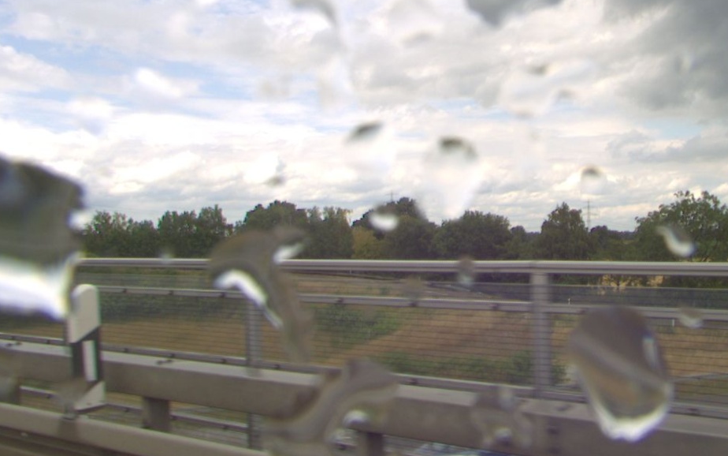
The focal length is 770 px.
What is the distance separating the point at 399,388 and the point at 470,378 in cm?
460

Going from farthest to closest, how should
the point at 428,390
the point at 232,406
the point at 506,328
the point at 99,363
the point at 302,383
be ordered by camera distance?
the point at 506,328 > the point at 302,383 > the point at 428,390 > the point at 232,406 > the point at 99,363

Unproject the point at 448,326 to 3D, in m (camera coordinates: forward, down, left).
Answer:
(77.26, 9.48, -8.63)

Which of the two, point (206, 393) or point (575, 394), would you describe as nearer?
point (575, 394)

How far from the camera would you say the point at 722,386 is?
4332cm

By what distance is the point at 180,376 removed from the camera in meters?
53.2

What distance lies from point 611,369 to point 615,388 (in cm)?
925

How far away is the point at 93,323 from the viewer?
3.79 meters

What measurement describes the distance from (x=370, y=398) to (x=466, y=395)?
531 centimetres

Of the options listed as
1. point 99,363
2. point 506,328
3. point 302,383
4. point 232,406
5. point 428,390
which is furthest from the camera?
point 506,328

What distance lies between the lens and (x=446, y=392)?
139 ft

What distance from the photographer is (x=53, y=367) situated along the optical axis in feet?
13.8

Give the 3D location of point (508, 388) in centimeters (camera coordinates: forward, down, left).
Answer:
(4289, 873, -821)

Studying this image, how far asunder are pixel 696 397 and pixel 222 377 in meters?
31.0

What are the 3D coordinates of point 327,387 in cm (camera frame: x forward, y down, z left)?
(4684, 921, 209)

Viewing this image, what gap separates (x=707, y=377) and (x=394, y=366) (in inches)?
740

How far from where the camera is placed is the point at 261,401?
1638 inches

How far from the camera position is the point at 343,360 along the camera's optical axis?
6069cm

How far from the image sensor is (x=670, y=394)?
41783 millimetres

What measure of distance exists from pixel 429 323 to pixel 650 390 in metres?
36.9

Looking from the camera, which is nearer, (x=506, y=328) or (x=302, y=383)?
(x=302, y=383)

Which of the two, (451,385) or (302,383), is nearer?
(451,385)

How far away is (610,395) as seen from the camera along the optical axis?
1662 inches
